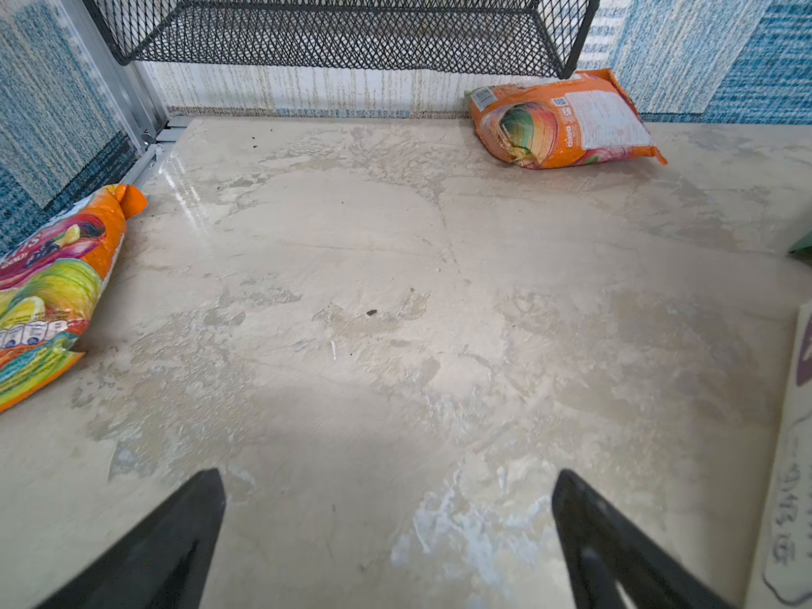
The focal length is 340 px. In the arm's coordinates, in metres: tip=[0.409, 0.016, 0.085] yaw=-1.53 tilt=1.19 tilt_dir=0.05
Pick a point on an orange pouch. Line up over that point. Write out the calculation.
Orange pouch: pixel (560, 123)
Going straight down, the gripper lands at: (381, 533)
Gap right in the picture ≈ 0.153 m
Gap up in the picture ≈ 0.267 m
Picture right, in the arm's axes = (cos(yaw), sin(yaw)) = (cos(-1.53), sin(-1.53)) = (0.041, -0.999)
Picture up, in the arm's axes = (-sin(yaw), cos(yaw)) = (0.999, 0.041)
Move = gap right * picture right + gap up * picture up = 0.153 * (0.041, -0.999) + 0.267 * (0.999, 0.041) = (0.273, -0.142) m
Target = tip + move = (0.409, 0.016) + (0.273, -0.142) = (0.682, -0.126) m
Length of the move = sqrt(0.273^2 + (-0.142)^2) = 0.308 m
Already lined up (within 0.02 m)? 0.308 >= 0.02, so no
